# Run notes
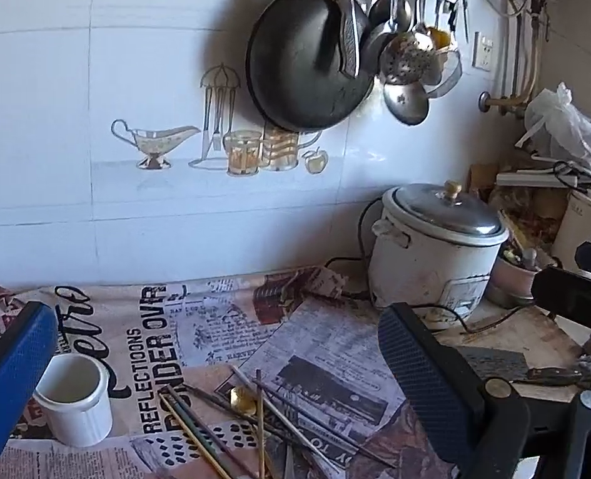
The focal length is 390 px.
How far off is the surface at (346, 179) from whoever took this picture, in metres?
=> 0.721
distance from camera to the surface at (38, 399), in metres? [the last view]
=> 0.314
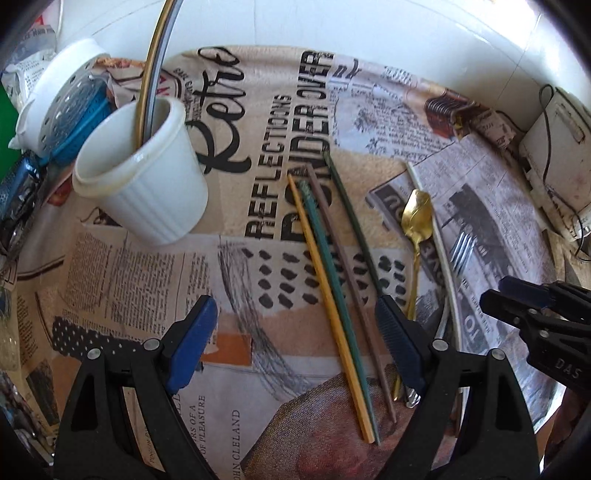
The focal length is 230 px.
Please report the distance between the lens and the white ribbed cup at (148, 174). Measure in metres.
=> 0.102
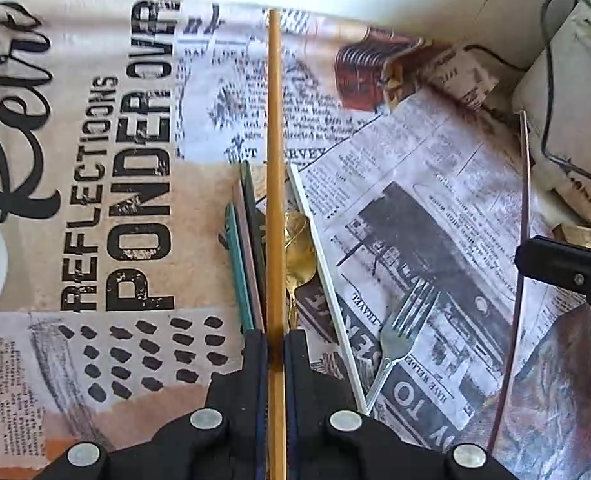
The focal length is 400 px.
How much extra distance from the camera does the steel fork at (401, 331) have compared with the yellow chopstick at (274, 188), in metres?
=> 0.105
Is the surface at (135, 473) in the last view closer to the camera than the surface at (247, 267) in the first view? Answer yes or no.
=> yes
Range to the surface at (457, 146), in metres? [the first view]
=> 0.843
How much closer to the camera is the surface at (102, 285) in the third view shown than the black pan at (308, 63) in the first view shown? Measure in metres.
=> 0.283
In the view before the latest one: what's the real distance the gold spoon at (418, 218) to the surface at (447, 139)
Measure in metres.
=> 0.179
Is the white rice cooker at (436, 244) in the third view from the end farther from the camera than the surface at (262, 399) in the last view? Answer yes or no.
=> yes
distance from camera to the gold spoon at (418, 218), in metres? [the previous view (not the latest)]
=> 0.181
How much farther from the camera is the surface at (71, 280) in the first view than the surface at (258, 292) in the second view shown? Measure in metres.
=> 0.392
